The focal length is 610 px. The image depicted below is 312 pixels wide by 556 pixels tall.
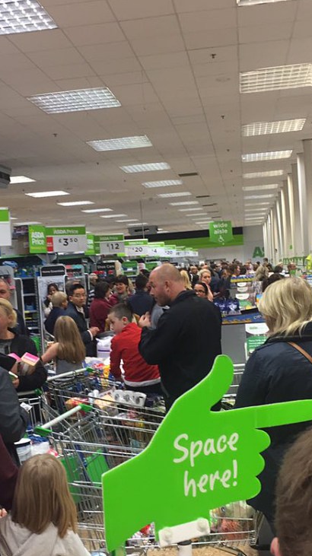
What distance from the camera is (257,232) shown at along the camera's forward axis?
143 feet

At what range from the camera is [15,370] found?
12.8 ft

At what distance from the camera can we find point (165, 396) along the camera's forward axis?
4126mm

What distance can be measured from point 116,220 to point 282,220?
8695 millimetres

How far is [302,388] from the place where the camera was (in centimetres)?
231

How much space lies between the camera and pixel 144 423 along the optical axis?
3.29 metres

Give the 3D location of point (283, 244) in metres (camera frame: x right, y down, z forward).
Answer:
(4.82, -1.26, 23.43)

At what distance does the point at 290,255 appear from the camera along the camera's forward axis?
1949 centimetres

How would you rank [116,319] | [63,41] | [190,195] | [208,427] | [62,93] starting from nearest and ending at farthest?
[208,427] → [116,319] → [63,41] → [62,93] → [190,195]

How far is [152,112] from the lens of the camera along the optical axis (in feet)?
33.1

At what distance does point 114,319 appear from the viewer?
16.6 ft

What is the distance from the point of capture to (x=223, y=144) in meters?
13.4

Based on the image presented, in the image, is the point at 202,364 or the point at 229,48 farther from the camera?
the point at 229,48

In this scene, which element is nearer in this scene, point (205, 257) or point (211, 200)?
point (211, 200)

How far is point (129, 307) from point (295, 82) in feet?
18.9

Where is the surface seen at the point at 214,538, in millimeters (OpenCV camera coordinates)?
(263, 1176, 2740)

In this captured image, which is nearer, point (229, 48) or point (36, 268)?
point (229, 48)

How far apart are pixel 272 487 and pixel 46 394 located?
7.25 ft

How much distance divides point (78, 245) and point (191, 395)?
14225 millimetres

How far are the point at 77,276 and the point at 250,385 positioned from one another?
42.3 feet

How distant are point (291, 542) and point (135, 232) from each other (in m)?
33.5

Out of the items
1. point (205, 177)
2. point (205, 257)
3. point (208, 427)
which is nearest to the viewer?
point (208, 427)

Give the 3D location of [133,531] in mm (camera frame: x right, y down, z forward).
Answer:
(-42, 474, 1133)
